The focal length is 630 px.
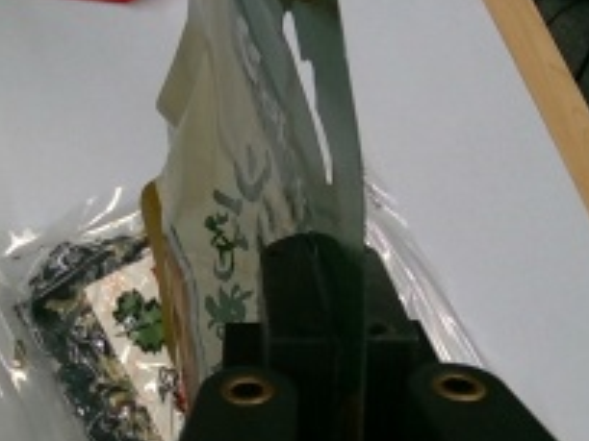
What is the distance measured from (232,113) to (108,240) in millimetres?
199

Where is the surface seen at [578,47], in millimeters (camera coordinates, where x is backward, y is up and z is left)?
(-1616, 431, -706)

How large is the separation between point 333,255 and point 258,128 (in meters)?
0.037

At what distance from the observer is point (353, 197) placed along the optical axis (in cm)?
8.4

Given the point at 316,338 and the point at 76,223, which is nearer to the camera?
the point at 316,338

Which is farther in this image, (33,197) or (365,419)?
(33,197)

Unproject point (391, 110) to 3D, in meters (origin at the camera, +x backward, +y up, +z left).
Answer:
(-0.427, 0.073, -0.064)

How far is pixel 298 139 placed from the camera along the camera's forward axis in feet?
0.319

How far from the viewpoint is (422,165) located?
1.371ft

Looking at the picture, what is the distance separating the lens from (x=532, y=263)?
418 millimetres

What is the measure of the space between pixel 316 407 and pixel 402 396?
0.42 inches

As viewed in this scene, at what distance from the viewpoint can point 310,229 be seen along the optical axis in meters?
0.099

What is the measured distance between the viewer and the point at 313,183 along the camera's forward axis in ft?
0.313

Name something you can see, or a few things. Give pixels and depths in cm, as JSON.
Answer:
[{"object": "packet", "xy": [255, 157], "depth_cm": 12.2}]

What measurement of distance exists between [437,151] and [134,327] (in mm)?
237

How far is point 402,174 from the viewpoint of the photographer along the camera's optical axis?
1.346 feet

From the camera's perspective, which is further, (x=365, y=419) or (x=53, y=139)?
(x=53, y=139)

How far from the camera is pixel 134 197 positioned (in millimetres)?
341
